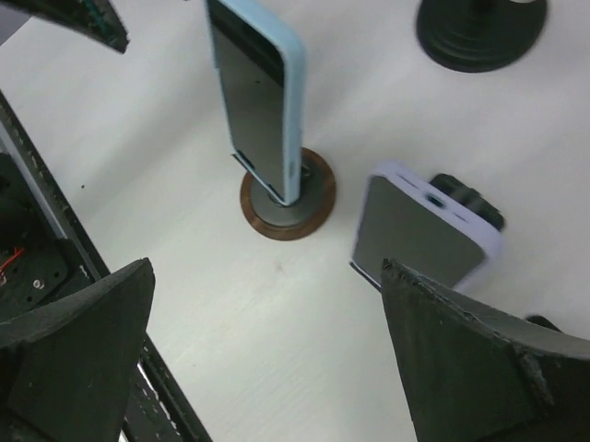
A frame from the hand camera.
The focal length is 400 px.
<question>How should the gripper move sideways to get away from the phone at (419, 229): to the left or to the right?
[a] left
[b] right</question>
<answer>a</answer>
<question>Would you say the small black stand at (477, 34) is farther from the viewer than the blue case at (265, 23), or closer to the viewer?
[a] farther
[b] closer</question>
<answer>a</answer>
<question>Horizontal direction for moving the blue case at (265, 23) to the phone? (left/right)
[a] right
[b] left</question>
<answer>a</answer>
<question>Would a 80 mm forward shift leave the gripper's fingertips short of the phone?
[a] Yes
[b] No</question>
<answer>b</answer>
